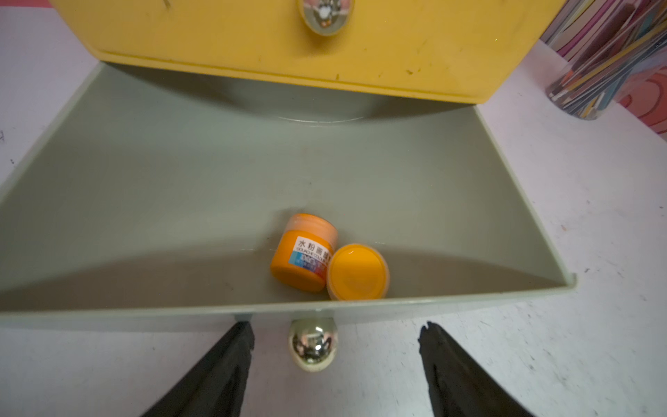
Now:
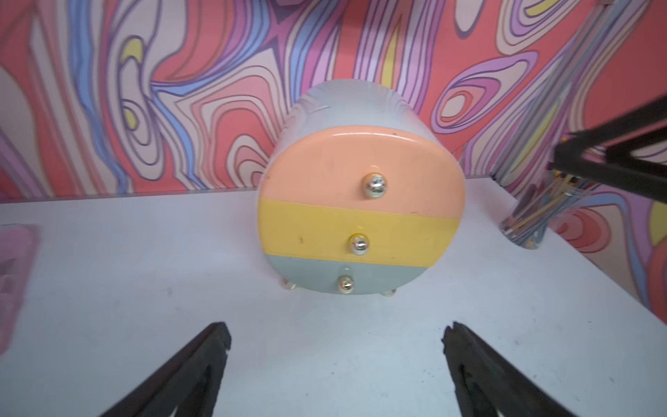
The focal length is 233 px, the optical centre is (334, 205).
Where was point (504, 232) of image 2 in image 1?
[553, 98]
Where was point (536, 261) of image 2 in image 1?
[593, 135]
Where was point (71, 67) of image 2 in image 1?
out of view
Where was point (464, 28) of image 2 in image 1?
out of view
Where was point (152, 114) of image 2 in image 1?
out of view
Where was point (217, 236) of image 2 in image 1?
hidden
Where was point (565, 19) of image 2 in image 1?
out of view
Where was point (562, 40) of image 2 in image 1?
out of view
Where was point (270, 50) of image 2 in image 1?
out of view
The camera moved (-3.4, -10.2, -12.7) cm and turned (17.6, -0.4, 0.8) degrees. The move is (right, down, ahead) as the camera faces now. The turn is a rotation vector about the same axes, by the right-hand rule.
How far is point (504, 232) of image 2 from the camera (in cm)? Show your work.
In image 1: (553, 98)
Lens distortion: small, but non-square pixels can throw off triangulation
Depth ≈ 52.2 cm
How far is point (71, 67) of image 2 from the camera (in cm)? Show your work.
In image 1: out of view, so can't triangulate
Depth ≈ 34.4 cm
